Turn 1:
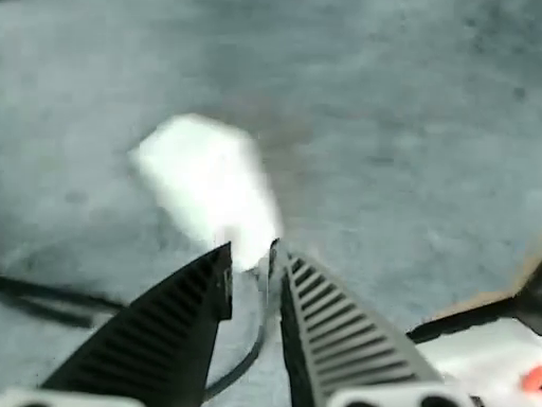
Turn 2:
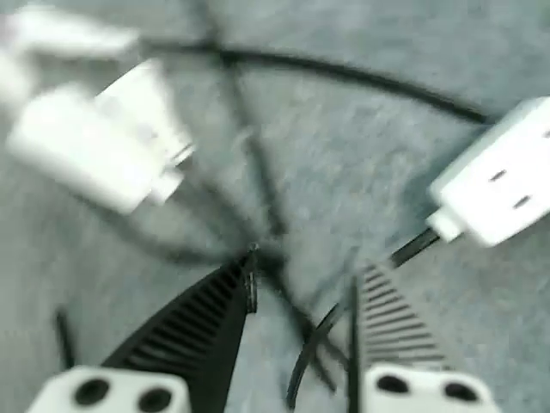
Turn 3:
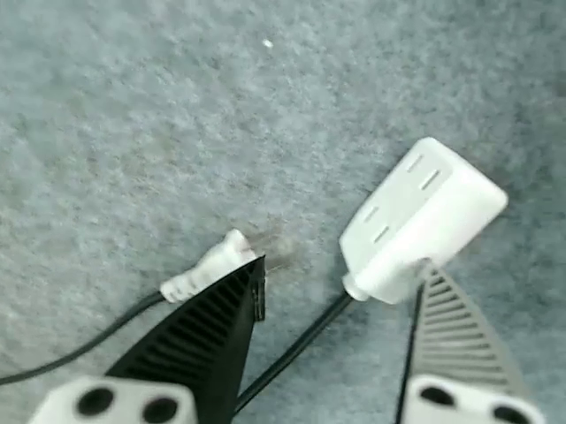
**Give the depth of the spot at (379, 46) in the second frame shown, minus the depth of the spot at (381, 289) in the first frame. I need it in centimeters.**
-7.4 cm

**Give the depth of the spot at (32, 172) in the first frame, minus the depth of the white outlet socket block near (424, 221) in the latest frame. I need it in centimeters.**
4.5 cm

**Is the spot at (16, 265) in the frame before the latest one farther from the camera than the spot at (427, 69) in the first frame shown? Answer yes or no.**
yes

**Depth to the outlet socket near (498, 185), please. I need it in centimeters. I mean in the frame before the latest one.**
12.9 cm

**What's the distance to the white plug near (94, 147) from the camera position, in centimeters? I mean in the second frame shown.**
14.1 cm

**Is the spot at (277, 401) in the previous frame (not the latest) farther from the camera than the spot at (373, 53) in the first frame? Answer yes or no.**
yes

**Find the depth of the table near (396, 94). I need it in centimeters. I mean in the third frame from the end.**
15.9 cm

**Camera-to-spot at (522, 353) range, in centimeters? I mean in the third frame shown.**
16.4 cm

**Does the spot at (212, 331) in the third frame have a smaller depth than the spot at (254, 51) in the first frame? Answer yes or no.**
yes

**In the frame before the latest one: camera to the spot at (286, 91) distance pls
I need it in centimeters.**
14.9 cm

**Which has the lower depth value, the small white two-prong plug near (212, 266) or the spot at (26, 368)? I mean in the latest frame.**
the small white two-prong plug near (212, 266)

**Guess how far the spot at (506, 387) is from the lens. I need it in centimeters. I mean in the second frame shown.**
17.5 cm

